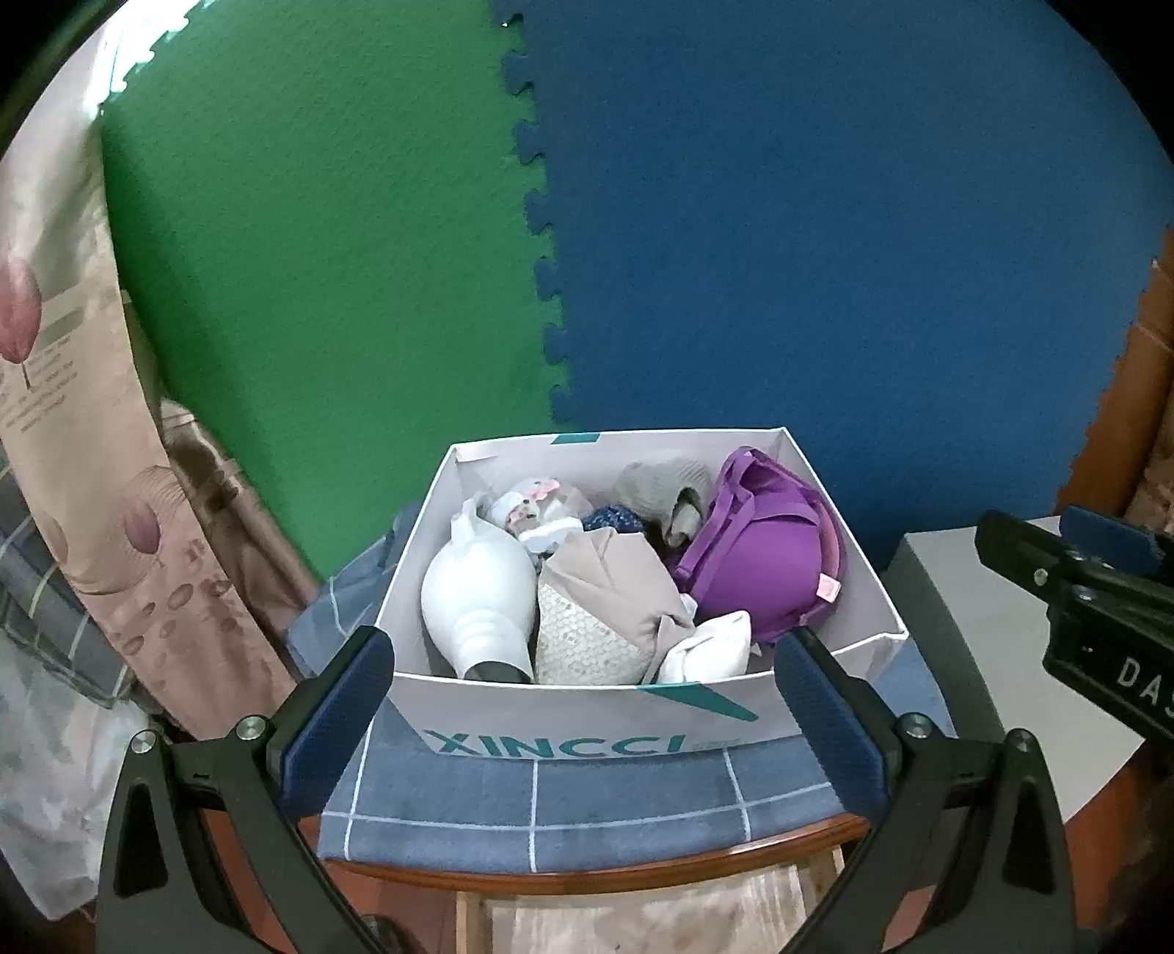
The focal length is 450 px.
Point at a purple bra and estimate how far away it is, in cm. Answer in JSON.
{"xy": [768, 548], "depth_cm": 26.4}
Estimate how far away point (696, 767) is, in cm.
24.8
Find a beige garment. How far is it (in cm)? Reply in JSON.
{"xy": [609, 601], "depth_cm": 23.7}
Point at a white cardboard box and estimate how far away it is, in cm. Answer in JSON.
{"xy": [495, 720], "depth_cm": 22.2}
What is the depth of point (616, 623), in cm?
23.2
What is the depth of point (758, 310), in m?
0.418
